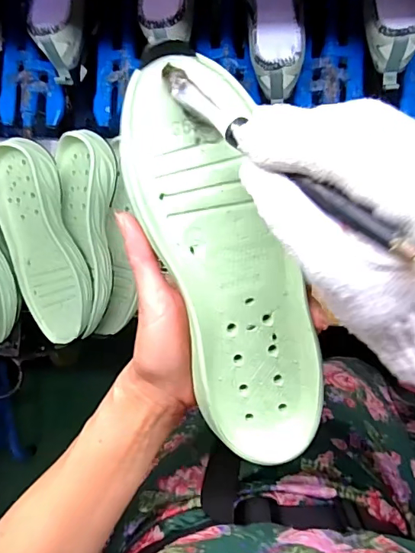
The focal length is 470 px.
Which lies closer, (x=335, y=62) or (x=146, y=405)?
(x=146, y=405)

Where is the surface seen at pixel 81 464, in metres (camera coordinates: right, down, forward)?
(-0.084, 0.125, 0.309)

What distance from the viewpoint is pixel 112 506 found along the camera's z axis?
1.040 feet

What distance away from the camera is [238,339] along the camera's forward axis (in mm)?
292

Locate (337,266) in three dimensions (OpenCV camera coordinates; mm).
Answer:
(57, -4, 207)

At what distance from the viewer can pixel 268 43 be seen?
1.845ft

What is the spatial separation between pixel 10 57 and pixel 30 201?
0.855 feet

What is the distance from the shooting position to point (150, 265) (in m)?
0.280

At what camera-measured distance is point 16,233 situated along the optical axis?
55.8 centimetres

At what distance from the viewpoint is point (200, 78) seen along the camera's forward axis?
26.2 centimetres

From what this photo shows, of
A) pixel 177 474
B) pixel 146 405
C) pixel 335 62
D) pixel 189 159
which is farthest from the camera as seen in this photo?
pixel 335 62

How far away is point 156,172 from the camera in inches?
10.70

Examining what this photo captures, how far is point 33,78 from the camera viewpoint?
26.18 inches

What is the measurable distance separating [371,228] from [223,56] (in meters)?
0.521

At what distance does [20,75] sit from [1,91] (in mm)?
35

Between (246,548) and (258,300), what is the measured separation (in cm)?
13.8

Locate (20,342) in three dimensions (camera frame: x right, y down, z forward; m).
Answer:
(-0.269, 0.095, 0.673)

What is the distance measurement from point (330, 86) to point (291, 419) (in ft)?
1.593

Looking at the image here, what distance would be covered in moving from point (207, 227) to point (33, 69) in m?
0.524

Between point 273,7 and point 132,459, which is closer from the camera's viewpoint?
point 132,459

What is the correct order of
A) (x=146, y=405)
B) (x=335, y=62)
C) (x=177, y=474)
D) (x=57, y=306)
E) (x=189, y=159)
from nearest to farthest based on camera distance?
1. (x=189, y=159)
2. (x=146, y=405)
3. (x=177, y=474)
4. (x=57, y=306)
5. (x=335, y=62)

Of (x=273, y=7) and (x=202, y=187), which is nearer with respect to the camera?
(x=202, y=187)

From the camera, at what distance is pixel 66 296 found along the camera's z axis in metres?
0.544
